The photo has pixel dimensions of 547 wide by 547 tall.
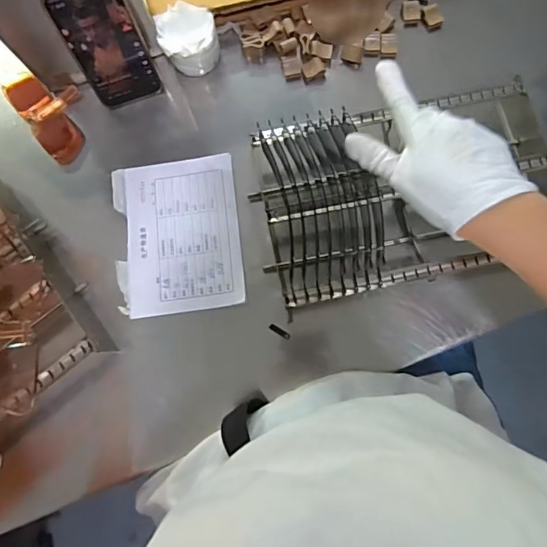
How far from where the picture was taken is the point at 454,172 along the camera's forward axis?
1.150 feet

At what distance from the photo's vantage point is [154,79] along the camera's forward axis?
1.856 ft

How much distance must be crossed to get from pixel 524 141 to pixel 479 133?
20.8 centimetres

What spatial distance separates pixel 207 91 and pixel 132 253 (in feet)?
0.797

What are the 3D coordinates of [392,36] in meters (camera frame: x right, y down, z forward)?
(0.151, -0.301, 0.579)

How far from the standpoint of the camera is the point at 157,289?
54.1cm

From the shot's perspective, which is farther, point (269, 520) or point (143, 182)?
point (143, 182)

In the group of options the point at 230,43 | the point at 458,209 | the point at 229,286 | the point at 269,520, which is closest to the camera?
the point at 269,520

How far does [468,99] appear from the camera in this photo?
1.670 feet

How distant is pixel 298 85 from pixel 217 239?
0.731 ft

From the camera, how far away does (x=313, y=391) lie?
1.594ft

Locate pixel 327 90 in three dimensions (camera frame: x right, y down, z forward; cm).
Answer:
(6.7, -23.1, 58.4)

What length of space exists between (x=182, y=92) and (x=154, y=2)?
0.364ft

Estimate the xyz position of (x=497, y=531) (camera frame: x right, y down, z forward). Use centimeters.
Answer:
(10.0, 11.3, 23.0)

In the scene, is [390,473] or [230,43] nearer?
[390,473]

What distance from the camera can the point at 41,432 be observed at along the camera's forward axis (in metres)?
0.595

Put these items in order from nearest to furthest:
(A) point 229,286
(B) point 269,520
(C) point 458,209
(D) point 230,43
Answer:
(B) point 269,520, (C) point 458,209, (A) point 229,286, (D) point 230,43

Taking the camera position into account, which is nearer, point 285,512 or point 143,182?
point 285,512

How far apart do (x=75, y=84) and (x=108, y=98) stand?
5.7 cm

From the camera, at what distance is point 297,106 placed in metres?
0.594

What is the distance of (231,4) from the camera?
55.8cm

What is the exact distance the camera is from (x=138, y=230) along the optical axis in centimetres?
55.4

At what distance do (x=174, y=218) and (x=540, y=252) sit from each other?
1.221 feet
